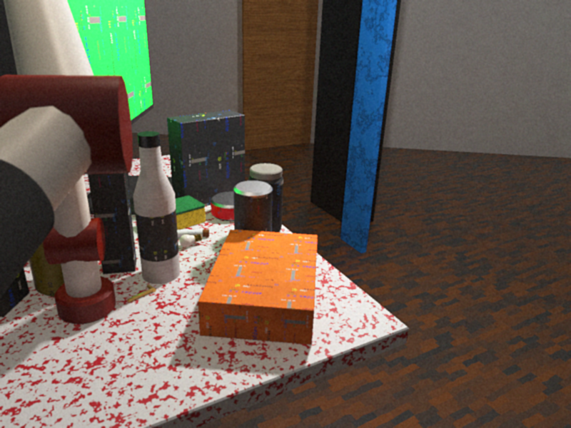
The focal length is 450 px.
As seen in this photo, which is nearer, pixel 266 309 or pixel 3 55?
pixel 266 309

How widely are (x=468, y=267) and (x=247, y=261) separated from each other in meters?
1.839

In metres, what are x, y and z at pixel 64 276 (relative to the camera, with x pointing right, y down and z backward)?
(-0.293, 0.083, -0.596)

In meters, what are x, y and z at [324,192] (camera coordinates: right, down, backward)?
(0.238, -0.133, -2.749)

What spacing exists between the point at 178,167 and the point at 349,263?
56.25 inches

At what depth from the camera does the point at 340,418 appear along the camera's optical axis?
1362mm

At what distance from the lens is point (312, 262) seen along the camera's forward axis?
2.192 feet

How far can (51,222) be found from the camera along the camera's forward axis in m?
0.212

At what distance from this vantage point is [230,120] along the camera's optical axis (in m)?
0.949

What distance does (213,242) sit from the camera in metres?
0.831

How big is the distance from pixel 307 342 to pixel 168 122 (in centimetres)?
55.8

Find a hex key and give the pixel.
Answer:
(142, 294)

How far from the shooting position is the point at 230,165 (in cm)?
98.9

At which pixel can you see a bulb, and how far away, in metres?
[189,240], 0.803 metres

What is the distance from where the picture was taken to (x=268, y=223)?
77.3 cm

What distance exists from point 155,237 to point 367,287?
4.908ft

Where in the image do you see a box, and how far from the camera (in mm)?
[114, 220], 688 mm

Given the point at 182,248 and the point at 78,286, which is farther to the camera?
the point at 182,248

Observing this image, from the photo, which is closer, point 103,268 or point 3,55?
point 103,268

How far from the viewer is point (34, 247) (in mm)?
202
